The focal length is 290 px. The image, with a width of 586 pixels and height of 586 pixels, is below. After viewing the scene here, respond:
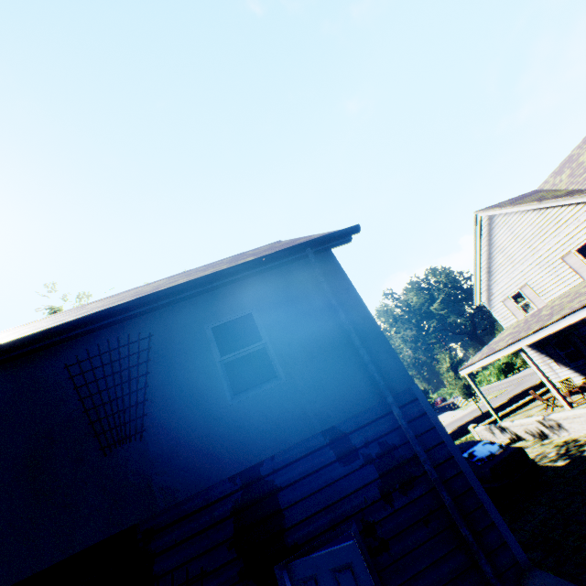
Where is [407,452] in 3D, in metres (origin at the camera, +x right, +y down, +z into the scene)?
(1.83, 2.55, 4.67)

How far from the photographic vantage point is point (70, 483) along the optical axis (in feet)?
14.3

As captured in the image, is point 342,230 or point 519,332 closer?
point 342,230

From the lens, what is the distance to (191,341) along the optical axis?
550 cm

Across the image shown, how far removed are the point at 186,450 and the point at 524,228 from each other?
20673 mm

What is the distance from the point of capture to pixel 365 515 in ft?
14.0

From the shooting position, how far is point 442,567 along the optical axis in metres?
4.00

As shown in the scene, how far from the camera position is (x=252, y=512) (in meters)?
4.25

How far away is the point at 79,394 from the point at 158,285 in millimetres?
4085

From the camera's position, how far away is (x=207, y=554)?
4.00m

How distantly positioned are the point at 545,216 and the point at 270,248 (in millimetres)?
16181

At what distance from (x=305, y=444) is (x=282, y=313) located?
2.35 meters

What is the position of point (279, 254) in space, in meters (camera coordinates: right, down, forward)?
(-0.27, -0.80, 6.02)

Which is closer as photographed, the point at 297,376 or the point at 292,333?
the point at 297,376

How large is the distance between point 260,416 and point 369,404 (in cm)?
186

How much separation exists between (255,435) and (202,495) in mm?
1079

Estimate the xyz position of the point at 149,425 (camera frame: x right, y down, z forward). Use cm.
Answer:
(-234, 216, 478)

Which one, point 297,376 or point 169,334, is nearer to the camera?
point 297,376

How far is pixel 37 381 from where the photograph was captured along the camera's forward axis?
5082 millimetres

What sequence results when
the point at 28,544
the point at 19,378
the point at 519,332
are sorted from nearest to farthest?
the point at 28,544 → the point at 19,378 → the point at 519,332

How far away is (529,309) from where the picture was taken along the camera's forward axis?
210ft

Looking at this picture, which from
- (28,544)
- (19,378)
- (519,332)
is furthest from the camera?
(519,332)

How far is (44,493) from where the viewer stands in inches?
169
